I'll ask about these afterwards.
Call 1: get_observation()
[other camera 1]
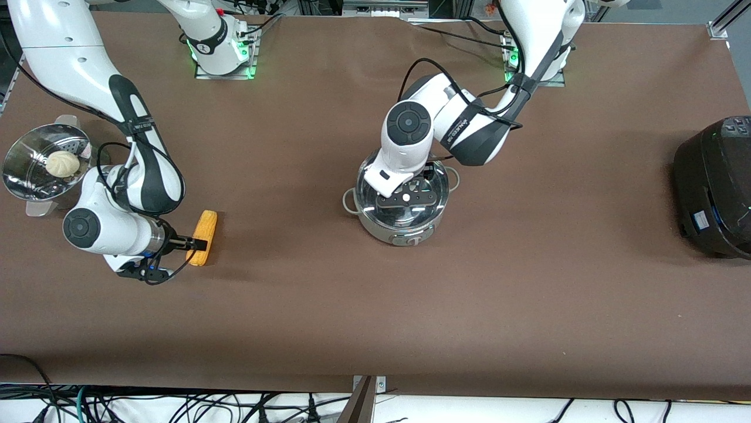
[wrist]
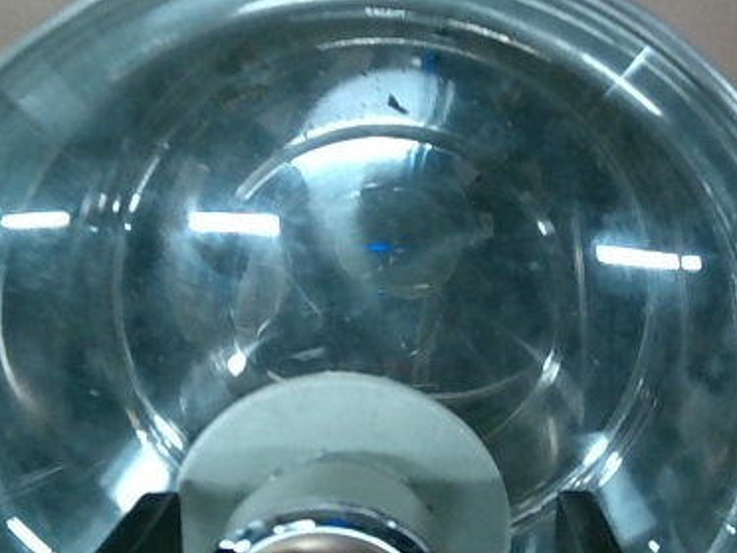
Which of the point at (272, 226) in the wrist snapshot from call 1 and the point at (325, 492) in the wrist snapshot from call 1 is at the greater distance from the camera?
The more distant is the point at (272, 226) in the wrist snapshot from call 1.
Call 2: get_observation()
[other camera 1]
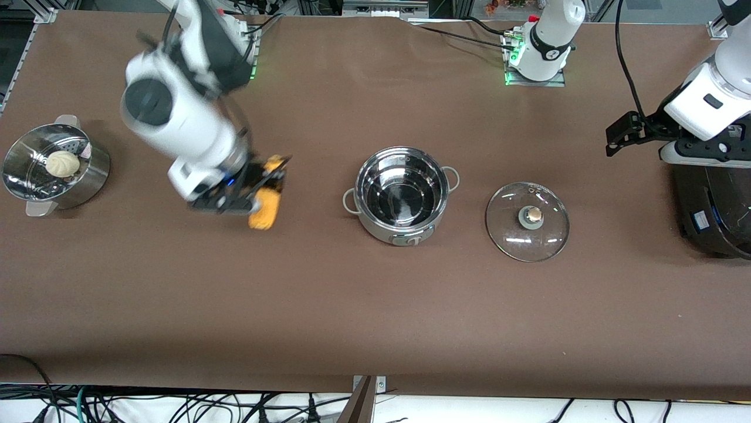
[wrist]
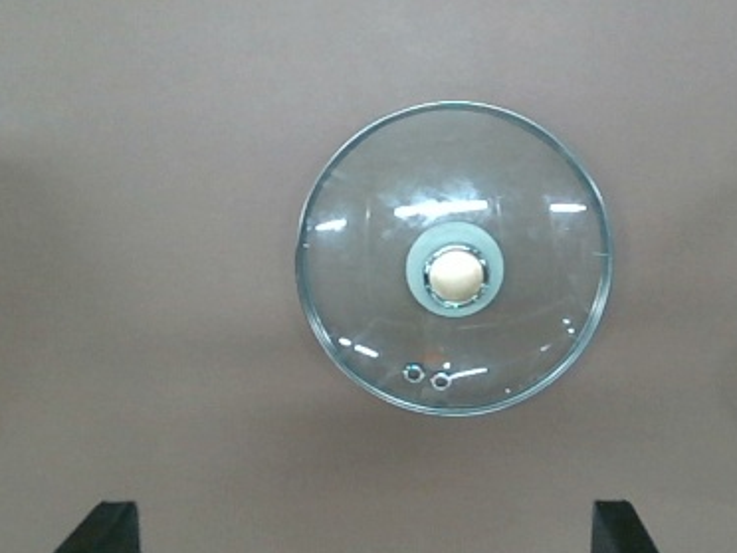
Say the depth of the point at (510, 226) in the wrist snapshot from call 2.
Depth: 57.7 centimetres.
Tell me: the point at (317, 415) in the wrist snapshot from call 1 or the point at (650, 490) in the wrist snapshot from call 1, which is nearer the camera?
The closer one is the point at (317, 415) in the wrist snapshot from call 1.
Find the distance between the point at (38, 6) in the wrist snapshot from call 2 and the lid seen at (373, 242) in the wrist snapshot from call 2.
That's roughly 30.5 centimetres.
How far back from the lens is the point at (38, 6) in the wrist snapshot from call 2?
It's 57.3 centimetres away.
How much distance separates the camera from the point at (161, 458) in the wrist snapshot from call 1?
I'd say 25.1 centimetres.
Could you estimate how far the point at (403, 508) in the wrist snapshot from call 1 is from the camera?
It's about 14.0 centimetres away.
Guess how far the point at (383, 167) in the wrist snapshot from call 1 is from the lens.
It's 23.0 centimetres away.
